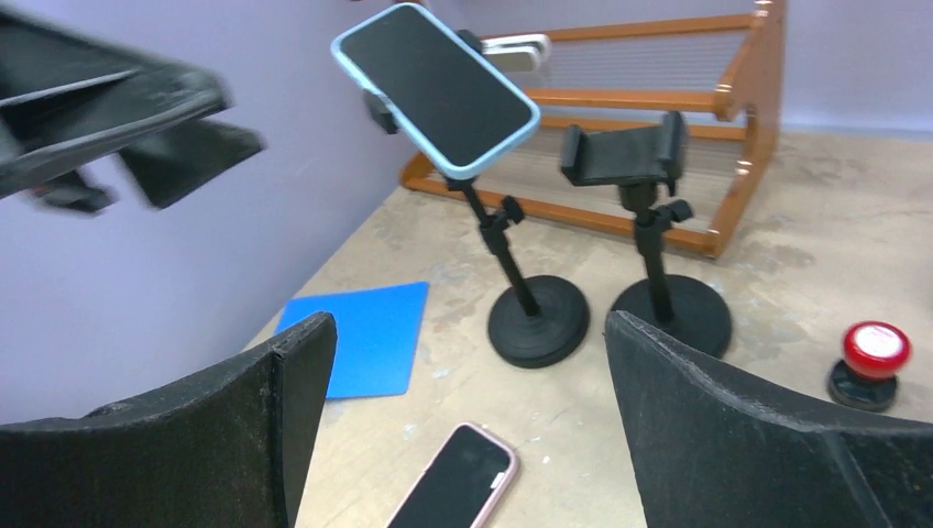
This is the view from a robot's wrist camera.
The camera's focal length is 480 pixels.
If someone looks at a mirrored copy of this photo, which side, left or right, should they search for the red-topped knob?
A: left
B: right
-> A
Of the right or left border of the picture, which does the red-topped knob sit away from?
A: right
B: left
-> B
